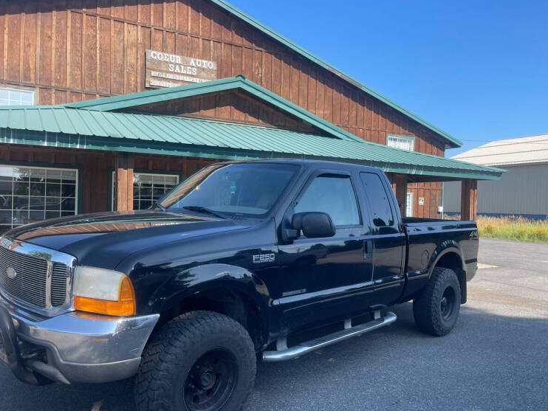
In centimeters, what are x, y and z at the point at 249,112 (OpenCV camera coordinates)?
(-66, -249, 1182)

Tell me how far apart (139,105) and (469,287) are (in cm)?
811

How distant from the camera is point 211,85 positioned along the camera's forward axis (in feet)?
35.3

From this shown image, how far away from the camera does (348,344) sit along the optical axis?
504cm

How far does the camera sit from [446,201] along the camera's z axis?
141 feet

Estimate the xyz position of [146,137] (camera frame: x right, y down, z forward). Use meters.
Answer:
(-2.27, -1.21, 7.83)

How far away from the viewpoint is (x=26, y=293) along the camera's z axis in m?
2.89

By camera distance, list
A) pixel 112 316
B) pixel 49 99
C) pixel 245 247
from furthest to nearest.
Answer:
pixel 49 99 → pixel 245 247 → pixel 112 316

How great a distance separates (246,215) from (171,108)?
786cm

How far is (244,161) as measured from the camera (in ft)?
14.1

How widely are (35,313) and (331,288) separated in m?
2.28

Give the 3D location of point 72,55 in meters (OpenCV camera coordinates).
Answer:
(-5.53, -4.10, 12.00)

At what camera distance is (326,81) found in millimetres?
16986

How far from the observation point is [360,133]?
1804 centimetres

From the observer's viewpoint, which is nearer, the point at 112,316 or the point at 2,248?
the point at 112,316

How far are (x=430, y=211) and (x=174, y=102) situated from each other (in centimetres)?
1453

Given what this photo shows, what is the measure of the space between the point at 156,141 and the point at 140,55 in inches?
258

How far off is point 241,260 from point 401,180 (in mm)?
11629

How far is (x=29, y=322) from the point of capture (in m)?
2.63

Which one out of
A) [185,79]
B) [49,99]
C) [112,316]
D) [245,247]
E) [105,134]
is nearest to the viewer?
[112,316]

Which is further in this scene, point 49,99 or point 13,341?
point 49,99

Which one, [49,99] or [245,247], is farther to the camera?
[49,99]

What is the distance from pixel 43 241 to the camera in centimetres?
289
